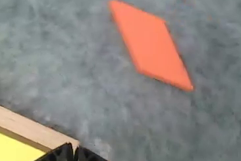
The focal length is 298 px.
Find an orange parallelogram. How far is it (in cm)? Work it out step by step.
Position in the image: (150, 45)
Edges: (130, 55), (171, 36)
Size in pixels = sqrt((171 - 130)^2 + (55 - 36)^2) = 45 px
Real size ≈ 2.8 cm
Distance from the camera = focal length * real size / size in pixels = 298 * 2.8 / 45 = 18.5 cm
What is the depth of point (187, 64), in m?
0.196
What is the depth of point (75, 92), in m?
0.188
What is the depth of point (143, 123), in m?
0.191
